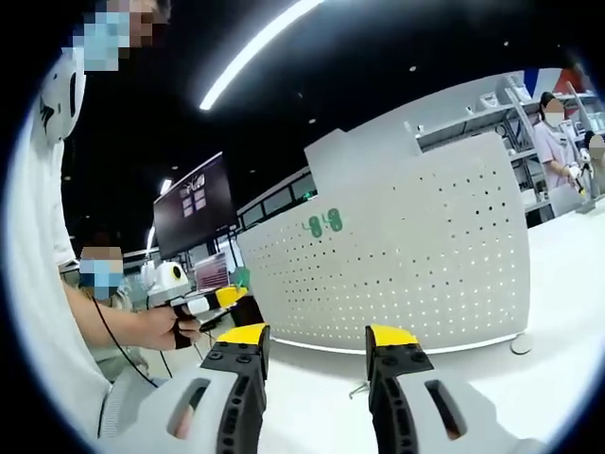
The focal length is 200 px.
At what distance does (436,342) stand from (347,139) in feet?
10.229

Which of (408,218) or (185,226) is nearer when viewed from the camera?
(408,218)

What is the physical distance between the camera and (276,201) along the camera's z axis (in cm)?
456.2

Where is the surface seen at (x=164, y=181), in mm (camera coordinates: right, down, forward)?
(-2532, -880, 2604)

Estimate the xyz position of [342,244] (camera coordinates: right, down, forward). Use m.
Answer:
(0.057, 0.022, 0.391)

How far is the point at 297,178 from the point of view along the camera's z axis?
4069 millimetres

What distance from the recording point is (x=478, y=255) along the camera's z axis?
240mm

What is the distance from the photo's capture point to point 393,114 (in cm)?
242.2

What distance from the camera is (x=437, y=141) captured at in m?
1.945

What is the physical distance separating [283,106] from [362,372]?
2769mm

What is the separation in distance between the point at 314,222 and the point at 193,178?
2.362 ft

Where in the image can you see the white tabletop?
[539,350]

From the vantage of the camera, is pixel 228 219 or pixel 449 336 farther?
pixel 228 219

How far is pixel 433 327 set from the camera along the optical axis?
0.976 ft

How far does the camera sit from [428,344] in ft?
0.998

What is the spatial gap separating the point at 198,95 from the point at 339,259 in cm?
231.4

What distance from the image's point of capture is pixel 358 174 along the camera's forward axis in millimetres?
2877

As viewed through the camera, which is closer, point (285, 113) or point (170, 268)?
point (170, 268)
